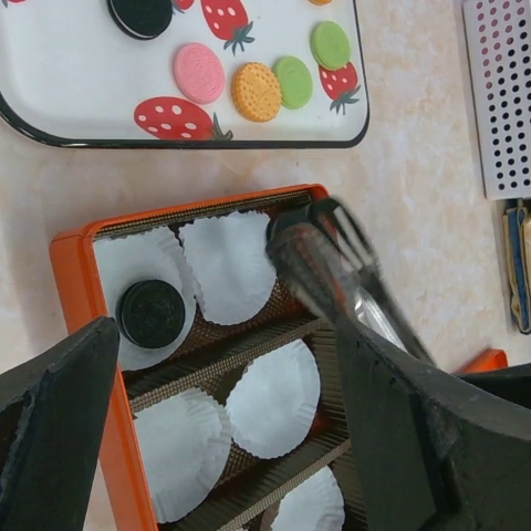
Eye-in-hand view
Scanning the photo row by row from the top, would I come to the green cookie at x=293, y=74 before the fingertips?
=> Yes.
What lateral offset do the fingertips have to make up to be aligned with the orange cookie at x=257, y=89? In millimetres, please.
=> right by 25
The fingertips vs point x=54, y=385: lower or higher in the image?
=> Higher.
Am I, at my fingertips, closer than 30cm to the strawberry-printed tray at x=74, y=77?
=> Yes.
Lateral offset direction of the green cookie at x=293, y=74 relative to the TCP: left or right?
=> right
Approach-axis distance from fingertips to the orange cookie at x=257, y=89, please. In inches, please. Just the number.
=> 11
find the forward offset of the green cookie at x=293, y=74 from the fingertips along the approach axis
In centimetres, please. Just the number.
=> 32
